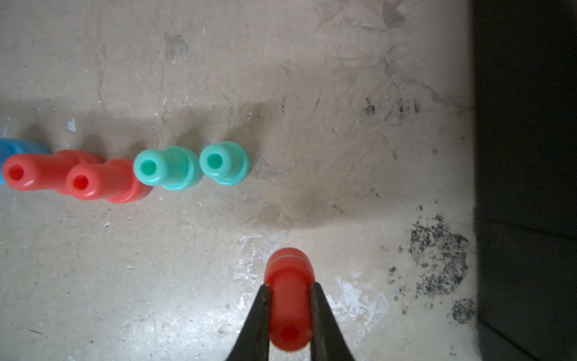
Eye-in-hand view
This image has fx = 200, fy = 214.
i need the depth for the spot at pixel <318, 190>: 146 millimetres.
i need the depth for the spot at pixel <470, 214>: 153 millimetres.
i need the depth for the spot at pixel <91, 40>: 136 millimetres.
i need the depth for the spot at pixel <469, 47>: 150 millimetres.
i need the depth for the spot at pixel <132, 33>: 137 millimetres.
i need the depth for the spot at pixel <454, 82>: 150 millimetres.
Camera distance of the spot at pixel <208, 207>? Maybe 142 millimetres.
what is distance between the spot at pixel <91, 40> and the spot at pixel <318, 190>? Close to 181 millimetres.
